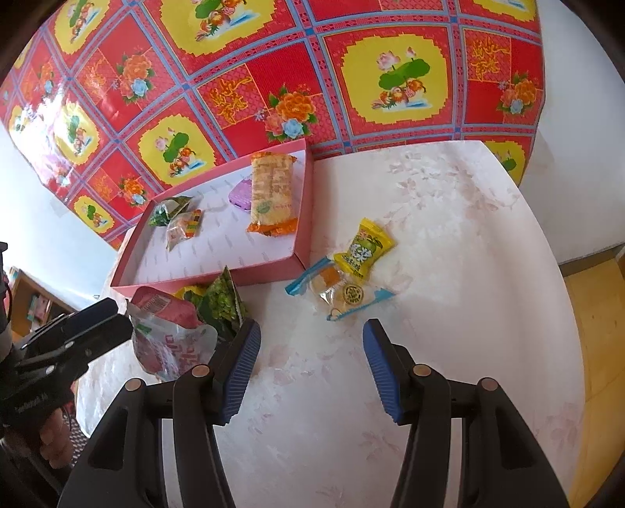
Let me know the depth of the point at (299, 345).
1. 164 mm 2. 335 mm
1. 164 mm
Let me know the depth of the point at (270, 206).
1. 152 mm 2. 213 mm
2. 213 mm
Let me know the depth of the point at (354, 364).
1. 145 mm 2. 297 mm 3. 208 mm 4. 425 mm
1. 145 mm
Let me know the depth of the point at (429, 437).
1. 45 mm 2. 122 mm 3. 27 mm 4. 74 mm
1. 45 mm
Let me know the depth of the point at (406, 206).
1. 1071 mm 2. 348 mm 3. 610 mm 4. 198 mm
4. 198 mm
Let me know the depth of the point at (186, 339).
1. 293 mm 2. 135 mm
2. 135 mm
